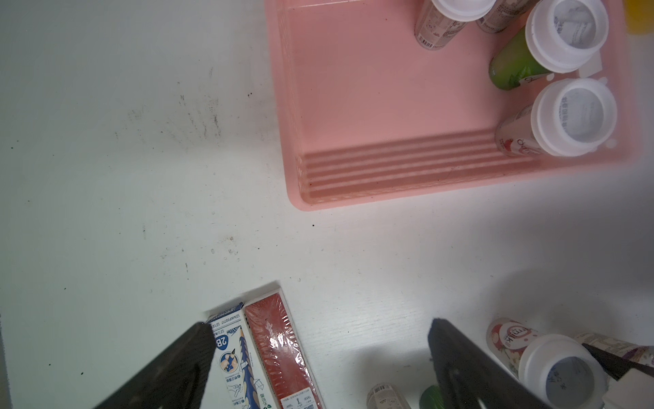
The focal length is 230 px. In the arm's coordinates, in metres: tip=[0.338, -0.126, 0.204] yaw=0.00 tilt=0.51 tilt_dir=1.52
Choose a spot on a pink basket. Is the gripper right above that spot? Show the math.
Pink basket: at (391, 112)
Spot straight below the gripper: (319, 251)
Error right in the picture ≈ 0.093 m
Error up in the picture ≈ 0.164 m
Picture right, in the arm's axes = (cos(yaw), sin(yaw)) = (cos(0.00), sin(0.00)) = (1.000, 0.000)
Picture up, in the arm's axes = (-sin(yaw), cos(yaw)) = (0.000, 1.000)
Move = error right · picture right + error up · picture up = 0.093 · (1.000, 0.000) + 0.164 · (0.000, 1.000) = (0.093, 0.164) m
Goal = tip + move = (0.338, -0.126) + (0.093, 0.164) = (0.431, 0.038) m
Distance to move = √(0.093² + 0.164²) = 0.189 m
Lined up (within 0.02 m)? 0.189 ≥ 0.02, so no
